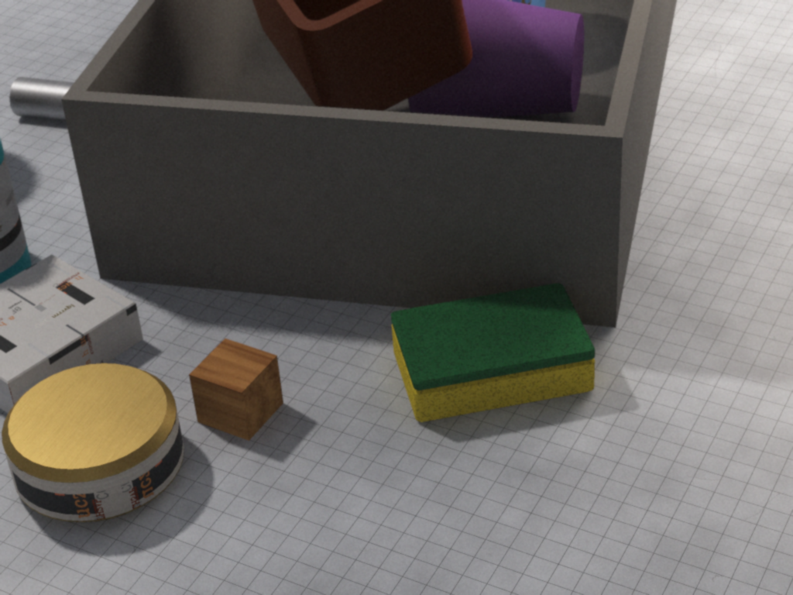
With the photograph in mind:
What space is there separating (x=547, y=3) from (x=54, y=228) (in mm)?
414

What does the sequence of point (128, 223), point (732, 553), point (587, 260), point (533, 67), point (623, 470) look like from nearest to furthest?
1. point (732, 553)
2. point (623, 470)
3. point (587, 260)
4. point (128, 223)
5. point (533, 67)

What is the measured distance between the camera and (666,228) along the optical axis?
0.904 metres

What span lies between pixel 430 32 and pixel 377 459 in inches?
10.42

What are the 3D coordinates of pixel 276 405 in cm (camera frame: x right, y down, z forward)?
(-6.2, 5.6, 79.4)

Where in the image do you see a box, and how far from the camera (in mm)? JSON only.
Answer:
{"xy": [58, 325], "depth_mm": 820}

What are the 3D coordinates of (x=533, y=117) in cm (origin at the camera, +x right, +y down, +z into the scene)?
(9.0, -11.8, 100.8)

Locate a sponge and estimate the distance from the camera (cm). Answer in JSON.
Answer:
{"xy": [492, 352], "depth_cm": 77.9}

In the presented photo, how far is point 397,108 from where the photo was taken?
3.370 feet

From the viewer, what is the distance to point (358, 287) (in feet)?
2.812

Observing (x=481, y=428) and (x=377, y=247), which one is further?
(x=377, y=247)

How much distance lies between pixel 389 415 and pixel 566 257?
0.415 feet

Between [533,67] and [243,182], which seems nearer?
[243,182]

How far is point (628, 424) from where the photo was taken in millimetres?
772

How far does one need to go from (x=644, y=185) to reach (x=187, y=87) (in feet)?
0.968

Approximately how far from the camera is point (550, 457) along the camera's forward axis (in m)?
0.756

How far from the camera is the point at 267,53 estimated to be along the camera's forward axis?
109.9 centimetres

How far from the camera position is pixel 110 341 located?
0.830 m

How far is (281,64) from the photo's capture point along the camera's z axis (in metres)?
1.085
